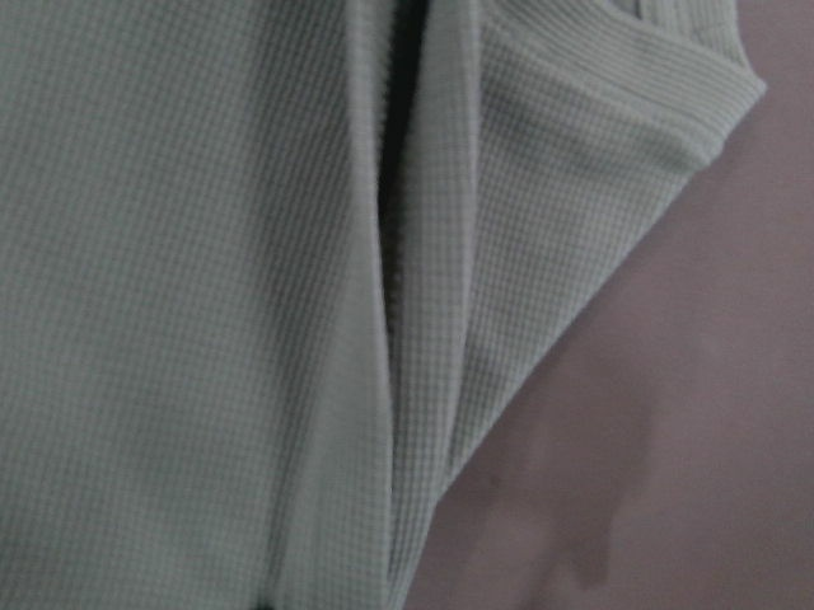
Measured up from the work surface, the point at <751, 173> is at 0 mm.
